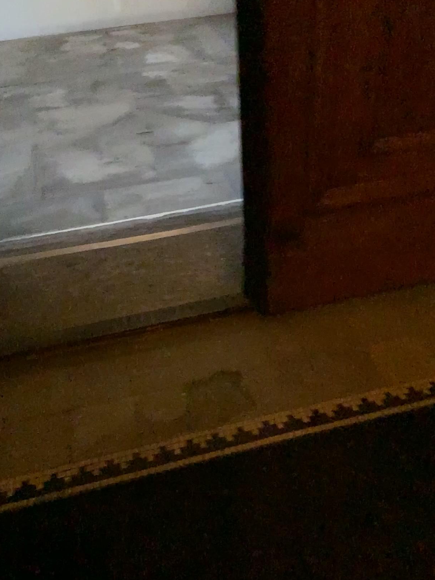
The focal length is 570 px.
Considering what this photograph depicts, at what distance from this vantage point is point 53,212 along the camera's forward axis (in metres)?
4.30

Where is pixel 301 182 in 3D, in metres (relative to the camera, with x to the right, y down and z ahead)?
(0.27, -0.34, 1.82)

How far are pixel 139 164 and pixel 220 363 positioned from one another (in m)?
3.35

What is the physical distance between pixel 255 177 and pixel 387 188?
46 centimetres

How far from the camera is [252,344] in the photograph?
80.0 inches

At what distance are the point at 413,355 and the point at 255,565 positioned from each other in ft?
2.94

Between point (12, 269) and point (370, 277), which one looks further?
point (12, 269)

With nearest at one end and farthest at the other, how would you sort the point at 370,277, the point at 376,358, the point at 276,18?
the point at 276,18, the point at 376,358, the point at 370,277

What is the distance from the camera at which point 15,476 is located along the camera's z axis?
166 cm

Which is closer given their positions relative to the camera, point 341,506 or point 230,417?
point 341,506

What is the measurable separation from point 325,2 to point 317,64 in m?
0.16

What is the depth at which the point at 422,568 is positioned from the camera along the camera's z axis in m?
1.39

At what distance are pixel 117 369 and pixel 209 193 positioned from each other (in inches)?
102

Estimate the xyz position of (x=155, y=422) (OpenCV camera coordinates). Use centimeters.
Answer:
(-19, 41, 179)

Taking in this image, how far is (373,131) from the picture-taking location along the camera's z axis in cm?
177

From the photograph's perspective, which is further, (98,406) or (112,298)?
(112,298)

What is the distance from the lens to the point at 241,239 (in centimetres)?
224

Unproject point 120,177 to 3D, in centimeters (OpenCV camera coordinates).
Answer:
(-82, -94, 477)

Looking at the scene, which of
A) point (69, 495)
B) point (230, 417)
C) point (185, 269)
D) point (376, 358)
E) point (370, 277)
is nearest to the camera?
point (69, 495)

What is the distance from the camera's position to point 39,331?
2.10m

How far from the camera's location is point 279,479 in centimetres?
161

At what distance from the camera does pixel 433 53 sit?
5.49 feet

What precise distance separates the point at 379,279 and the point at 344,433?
0.67 metres
